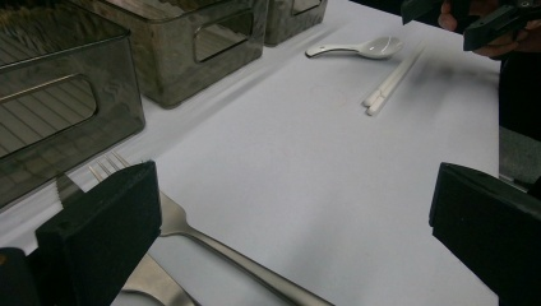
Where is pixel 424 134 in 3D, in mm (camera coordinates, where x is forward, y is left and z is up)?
(271, -151, 18)

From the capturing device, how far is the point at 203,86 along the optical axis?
0.264 m

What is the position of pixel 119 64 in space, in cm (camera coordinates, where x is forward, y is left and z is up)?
(17.9, 9.8, 5.8)

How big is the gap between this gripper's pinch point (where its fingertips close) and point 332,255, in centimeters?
8.6

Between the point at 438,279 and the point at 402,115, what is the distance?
0.560 feet

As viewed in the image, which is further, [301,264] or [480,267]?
[301,264]

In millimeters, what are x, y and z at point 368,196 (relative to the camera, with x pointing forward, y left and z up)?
(207, -73, -33)

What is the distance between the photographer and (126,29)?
0.580 feet

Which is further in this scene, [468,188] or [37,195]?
[37,195]

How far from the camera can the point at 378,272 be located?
16.8 cm

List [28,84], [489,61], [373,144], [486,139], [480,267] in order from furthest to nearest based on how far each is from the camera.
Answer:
[489,61] → [486,139] → [373,144] → [28,84] → [480,267]

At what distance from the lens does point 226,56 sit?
0.273 metres

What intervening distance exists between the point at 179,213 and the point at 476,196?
15.5 cm

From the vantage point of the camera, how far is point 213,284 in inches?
5.90

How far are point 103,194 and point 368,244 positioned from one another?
162mm

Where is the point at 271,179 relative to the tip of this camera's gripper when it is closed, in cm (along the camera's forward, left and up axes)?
(9.3, 0.9, -1.2)

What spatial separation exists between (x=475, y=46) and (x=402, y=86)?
8.8 cm

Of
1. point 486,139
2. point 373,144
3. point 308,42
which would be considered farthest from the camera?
point 308,42

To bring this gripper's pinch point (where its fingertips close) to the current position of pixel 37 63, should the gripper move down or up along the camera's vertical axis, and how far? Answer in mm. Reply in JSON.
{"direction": "up", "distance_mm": 54}

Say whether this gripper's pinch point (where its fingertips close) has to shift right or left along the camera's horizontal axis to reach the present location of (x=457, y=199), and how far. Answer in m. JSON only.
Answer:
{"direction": "right", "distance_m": 0.043}

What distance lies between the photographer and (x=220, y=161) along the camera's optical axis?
0.211 m

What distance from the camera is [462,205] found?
0.077 m

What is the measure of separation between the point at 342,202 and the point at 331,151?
0.051 m

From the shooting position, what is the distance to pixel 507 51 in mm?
304

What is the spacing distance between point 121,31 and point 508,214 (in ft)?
0.698

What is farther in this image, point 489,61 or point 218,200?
point 489,61

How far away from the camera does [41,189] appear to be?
6.81 inches
